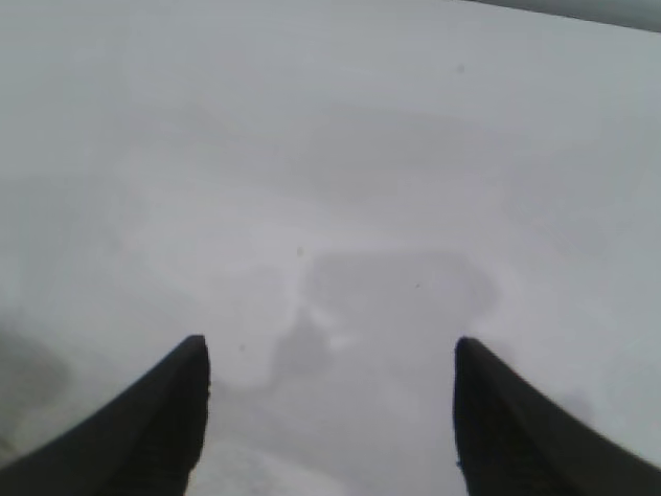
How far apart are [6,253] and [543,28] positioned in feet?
1.02

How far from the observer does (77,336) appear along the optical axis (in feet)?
0.91

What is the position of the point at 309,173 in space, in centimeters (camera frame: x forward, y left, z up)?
(28.3, 1.1, 4.0)

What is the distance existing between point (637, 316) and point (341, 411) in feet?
0.47

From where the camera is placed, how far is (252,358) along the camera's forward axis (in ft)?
0.86

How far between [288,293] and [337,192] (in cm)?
5.8

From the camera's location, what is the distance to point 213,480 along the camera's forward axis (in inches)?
9.93

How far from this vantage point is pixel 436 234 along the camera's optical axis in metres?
0.27

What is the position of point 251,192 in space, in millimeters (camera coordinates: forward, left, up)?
(284, 42, 30)

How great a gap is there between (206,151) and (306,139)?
0.06m

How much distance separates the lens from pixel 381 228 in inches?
10.69

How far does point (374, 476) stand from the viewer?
0.24 m

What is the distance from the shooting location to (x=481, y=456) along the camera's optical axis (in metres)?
0.10

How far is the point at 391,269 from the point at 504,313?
5.7cm

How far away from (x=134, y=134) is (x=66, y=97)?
0.160ft

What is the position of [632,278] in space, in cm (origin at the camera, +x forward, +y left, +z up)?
(25.2, -14.1, -1.4)

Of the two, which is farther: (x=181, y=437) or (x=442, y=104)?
(x=442, y=104)

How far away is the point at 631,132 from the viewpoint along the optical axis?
0.27m

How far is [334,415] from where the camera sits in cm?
25.3

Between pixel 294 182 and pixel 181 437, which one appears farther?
pixel 294 182
